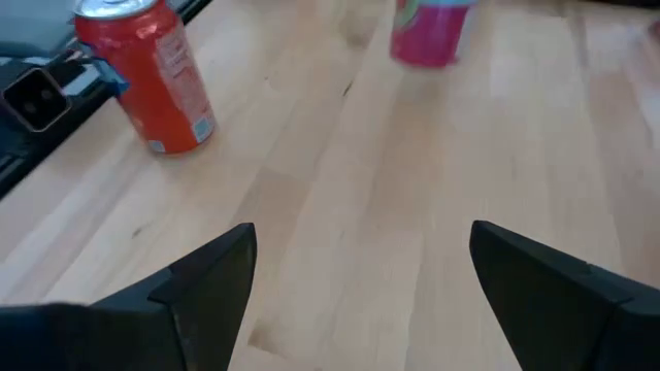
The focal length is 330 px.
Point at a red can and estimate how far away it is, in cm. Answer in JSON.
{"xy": [150, 83], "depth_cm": 22.5}
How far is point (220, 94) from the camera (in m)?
0.34
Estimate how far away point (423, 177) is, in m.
0.28
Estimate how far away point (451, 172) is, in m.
0.28
